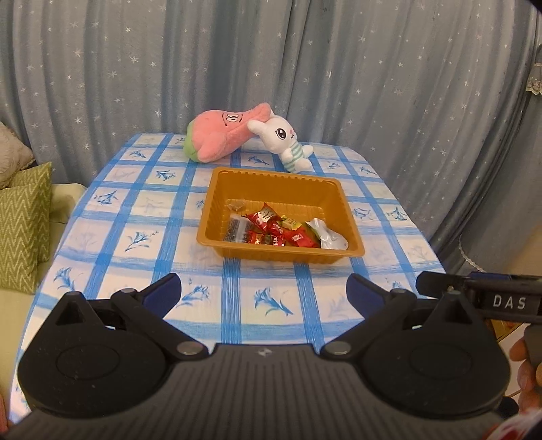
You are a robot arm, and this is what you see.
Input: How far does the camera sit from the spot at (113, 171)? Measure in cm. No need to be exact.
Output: Its depth is about 57 centimetres.
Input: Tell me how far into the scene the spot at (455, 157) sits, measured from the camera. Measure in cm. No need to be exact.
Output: 94 centimetres or so.
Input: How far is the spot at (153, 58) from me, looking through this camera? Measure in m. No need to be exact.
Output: The depth is 0.64 metres.
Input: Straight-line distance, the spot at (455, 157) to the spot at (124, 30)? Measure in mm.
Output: Close to 1454 millimetres.
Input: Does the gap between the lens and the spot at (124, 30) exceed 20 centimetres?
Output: Yes.
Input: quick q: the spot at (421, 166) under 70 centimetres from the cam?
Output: No.
